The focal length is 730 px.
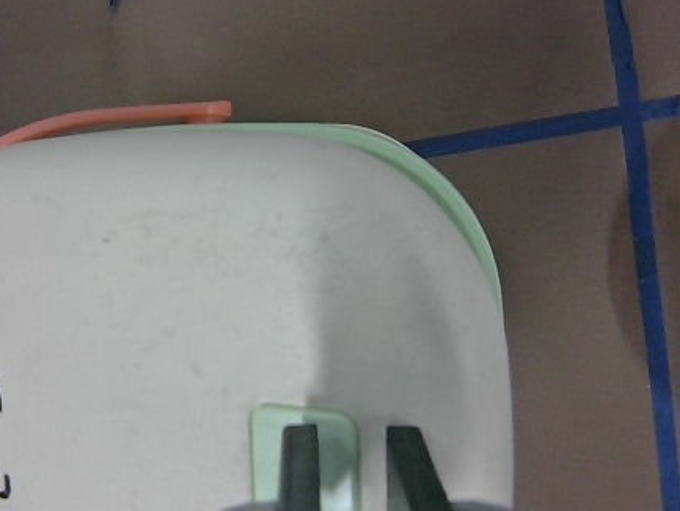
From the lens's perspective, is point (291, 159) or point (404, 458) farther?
point (291, 159)

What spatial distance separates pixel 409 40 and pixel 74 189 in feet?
0.691

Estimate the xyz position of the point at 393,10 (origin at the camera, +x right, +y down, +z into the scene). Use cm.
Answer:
(2.7, -12.3, 35.7)

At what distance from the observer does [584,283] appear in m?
0.380

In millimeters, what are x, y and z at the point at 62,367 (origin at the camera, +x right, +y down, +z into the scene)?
(-80, 32, 209)

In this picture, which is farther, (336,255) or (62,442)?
(62,442)

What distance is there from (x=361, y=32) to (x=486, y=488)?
0.793 ft

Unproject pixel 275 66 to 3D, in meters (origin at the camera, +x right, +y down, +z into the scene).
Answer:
(-0.033, -0.097, 0.367)

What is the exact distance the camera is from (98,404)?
20.7 centimetres

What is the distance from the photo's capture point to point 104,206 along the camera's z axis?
0.201m

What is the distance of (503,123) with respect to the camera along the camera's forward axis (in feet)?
1.198

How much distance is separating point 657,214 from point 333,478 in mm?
256

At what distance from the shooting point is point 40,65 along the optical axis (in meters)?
0.376

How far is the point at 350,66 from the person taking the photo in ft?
1.196

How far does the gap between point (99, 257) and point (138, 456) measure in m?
0.057

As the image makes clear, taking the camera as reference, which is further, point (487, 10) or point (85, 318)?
point (487, 10)

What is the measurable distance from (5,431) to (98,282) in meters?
0.058

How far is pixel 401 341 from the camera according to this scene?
0.607 feet

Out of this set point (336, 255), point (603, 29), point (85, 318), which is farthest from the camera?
point (603, 29)

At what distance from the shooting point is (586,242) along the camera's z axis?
1.231ft

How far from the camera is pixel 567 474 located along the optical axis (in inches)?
15.82

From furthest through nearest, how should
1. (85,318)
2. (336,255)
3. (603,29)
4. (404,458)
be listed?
(603,29) > (85,318) > (336,255) > (404,458)

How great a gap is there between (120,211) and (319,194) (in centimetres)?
5.8
